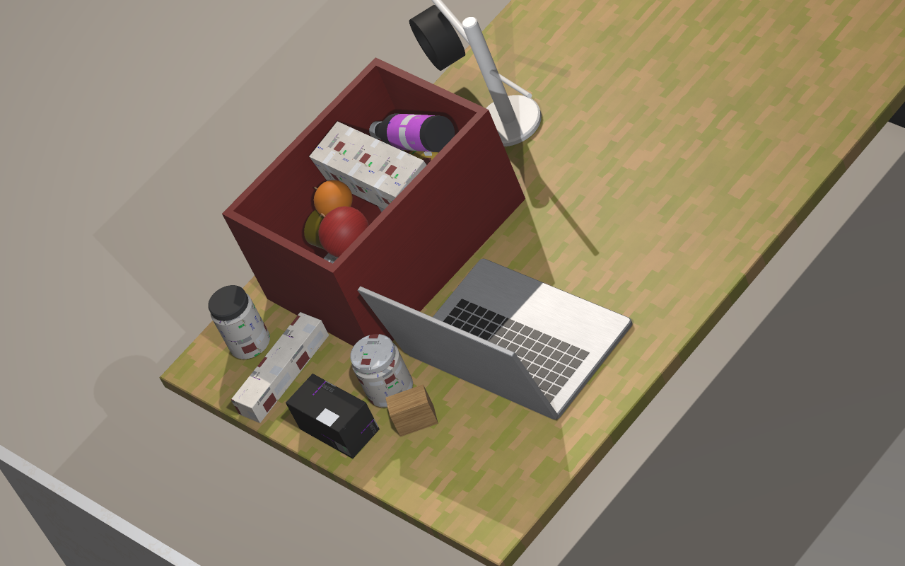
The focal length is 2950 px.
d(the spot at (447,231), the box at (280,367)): 0.35 m
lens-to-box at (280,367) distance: 4.75 m
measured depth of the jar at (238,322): 4.76 m
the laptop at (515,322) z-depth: 4.70 m
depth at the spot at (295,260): 4.67 m
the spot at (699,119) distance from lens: 4.88 m
